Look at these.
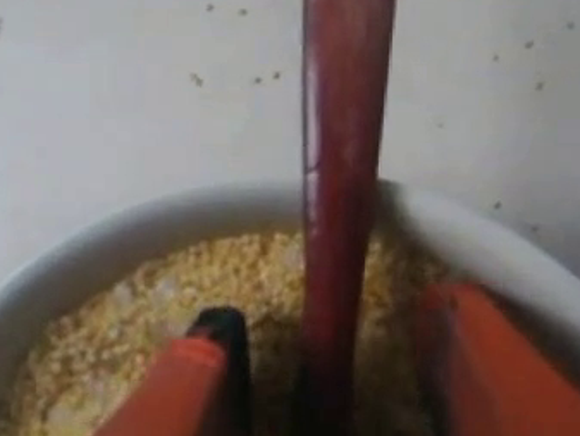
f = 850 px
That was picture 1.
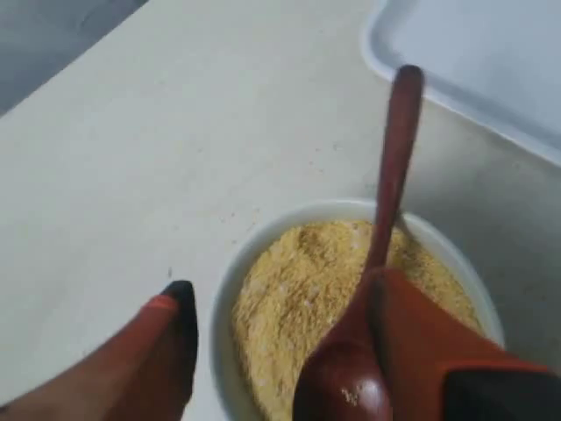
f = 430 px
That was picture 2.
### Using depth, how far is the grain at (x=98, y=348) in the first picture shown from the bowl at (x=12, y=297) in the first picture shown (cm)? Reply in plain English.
Roughly 1.5 centimetres.

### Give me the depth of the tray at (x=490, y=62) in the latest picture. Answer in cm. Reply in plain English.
Approximately 24.1 centimetres.

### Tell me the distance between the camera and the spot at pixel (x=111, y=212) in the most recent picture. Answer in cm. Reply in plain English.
Close to 32.2 centimetres.

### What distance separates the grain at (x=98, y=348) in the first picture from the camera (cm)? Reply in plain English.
The depth is 13.6 centimetres.

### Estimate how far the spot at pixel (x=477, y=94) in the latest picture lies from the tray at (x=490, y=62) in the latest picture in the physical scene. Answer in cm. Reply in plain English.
Straight line: 1.9 centimetres.

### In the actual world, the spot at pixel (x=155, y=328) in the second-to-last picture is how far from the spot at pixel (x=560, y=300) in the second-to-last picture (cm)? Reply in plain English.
The distance is about 6.1 centimetres.

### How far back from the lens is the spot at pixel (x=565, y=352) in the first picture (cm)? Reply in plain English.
Around 11.8 centimetres.

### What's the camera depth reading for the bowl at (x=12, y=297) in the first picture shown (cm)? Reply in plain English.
Somewhere near 13.1 centimetres.

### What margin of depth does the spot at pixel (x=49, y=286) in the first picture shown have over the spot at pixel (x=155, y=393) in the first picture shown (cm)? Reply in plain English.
Close to 3.8 centimetres.

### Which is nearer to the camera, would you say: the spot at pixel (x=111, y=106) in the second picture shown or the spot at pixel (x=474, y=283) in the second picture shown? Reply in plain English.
The spot at pixel (x=474, y=283) in the second picture shown, it seems.

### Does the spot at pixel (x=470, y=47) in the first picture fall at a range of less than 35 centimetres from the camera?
Yes.

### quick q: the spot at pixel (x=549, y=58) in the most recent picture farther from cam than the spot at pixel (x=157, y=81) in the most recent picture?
No.

